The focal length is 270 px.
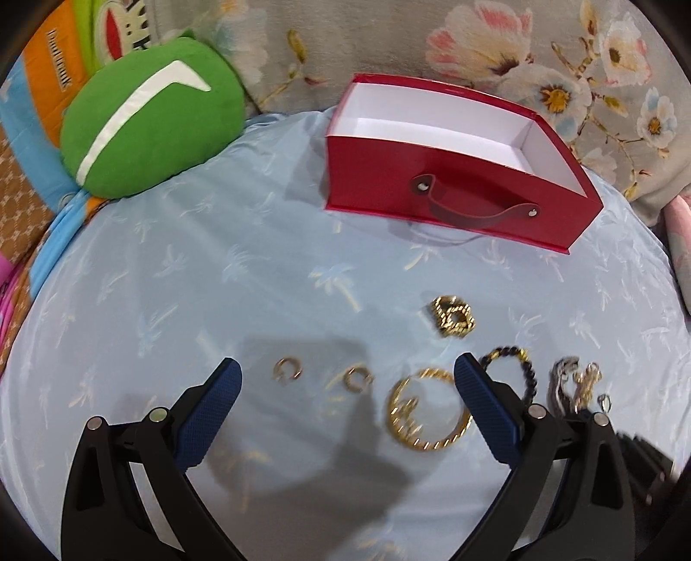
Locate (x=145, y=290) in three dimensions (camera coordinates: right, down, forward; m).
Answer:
(-0.197, 0.010, 0.208)

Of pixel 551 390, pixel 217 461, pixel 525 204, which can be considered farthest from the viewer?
pixel 525 204

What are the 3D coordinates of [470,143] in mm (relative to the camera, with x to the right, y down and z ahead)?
(216, -237, 379)

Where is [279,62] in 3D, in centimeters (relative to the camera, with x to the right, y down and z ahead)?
(-11.8, -38.8, 34.5)

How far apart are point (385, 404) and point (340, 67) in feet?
1.618

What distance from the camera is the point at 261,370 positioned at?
0.567 feet

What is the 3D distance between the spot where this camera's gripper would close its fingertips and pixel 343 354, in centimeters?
5.6

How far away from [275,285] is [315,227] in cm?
8.2

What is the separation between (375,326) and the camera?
0.653ft

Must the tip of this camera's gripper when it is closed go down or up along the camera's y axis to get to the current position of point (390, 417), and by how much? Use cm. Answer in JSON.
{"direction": "down", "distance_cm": 5.5}

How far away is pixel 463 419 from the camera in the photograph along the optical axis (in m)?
0.152

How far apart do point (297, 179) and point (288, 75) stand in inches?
10.02

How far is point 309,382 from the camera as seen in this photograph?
170 millimetres

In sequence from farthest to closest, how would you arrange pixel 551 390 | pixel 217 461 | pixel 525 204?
pixel 525 204 > pixel 551 390 > pixel 217 461

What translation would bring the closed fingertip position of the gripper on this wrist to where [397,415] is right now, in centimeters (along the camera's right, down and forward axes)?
(3.5, 5.3, 2.4)

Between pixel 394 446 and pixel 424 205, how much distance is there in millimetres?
228

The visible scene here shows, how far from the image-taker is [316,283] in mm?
222

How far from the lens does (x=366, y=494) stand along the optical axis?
0.400 feet

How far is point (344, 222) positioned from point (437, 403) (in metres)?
0.195

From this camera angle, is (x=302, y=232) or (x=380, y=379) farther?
(x=302, y=232)

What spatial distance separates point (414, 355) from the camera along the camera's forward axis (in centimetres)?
18.4

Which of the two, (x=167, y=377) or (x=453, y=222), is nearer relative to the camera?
(x=167, y=377)

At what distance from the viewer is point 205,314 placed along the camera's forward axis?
19.8cm

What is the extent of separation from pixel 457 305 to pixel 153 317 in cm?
26.0

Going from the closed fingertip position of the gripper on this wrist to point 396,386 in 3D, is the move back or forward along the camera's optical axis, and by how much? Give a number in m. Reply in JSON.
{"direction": "forward", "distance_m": 0.038}

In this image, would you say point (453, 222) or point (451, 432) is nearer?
point (451, 432)

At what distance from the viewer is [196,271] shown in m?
0.225
